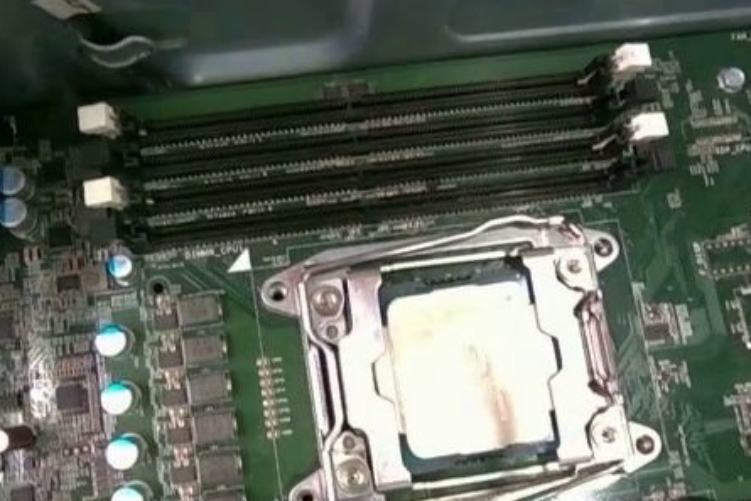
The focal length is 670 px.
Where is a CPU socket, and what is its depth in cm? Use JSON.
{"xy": [466, 395], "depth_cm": 17.6}
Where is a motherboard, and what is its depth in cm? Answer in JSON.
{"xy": [525, 306], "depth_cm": 18.1}
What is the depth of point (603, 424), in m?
0.178
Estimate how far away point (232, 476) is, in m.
0.170
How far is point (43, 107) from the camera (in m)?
0.189
